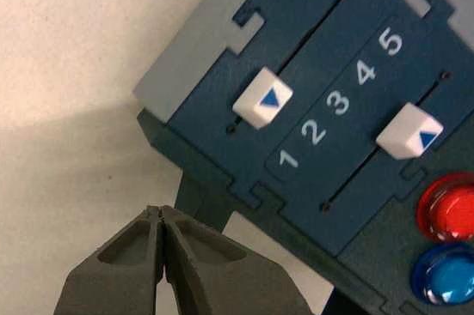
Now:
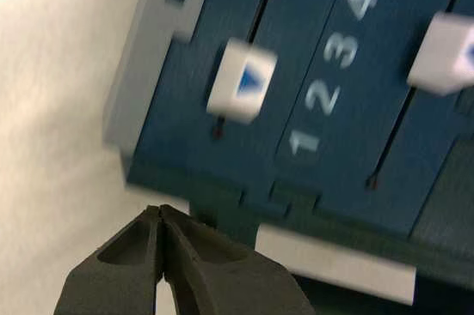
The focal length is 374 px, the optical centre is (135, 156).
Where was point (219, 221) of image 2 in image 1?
moved
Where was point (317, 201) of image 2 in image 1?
moved
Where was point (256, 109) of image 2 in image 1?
moved
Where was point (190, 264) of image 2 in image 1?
on the gripper
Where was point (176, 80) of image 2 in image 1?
moved
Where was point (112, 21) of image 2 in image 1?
out of view
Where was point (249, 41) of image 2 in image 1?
moved
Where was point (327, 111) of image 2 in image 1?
moved
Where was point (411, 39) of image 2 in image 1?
moved
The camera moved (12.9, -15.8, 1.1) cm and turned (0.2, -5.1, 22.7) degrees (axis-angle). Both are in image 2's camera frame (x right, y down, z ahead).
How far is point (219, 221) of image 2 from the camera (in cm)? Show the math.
Same point in image 1: it moved, so can't triangulate
Depth ≈ 12.5 cm
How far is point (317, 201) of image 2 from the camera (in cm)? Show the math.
Same point in image 1: it moved, so can't triangulate
Depth ≈ 12.5 cm
